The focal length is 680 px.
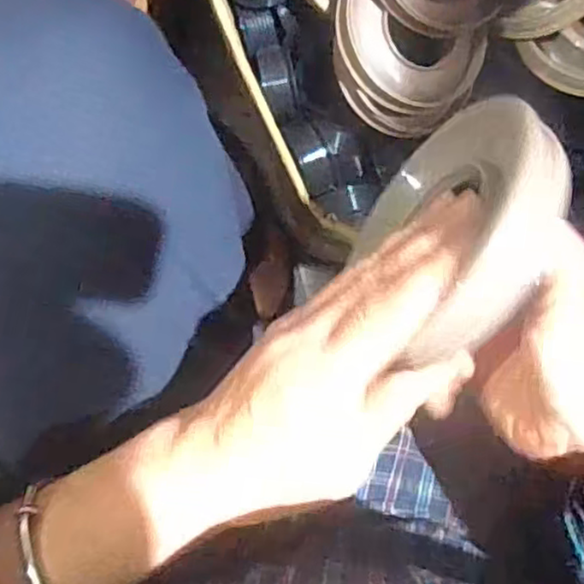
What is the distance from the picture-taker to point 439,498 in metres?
0.385

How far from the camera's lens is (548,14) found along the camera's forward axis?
503mm

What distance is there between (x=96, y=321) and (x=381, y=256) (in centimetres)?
15.1

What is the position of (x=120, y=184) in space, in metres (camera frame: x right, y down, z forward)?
(-0.080, -0.053, 0.340)

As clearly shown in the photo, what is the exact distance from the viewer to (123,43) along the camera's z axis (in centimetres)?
33.2

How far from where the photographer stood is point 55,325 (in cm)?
34.9

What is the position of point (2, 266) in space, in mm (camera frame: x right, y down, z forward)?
(-137, -14, 349)

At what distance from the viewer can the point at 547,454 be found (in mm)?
301

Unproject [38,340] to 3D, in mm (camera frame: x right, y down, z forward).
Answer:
(-120, 22, 352)

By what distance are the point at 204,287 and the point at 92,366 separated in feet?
0.217

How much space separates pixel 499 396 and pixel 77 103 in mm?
246

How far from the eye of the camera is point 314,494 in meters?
0.273

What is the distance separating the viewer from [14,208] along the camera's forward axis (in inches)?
13.46

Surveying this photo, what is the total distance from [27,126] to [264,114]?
146mm

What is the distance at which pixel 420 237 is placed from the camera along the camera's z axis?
26.9 centimetres

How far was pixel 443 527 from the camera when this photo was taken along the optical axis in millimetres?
377
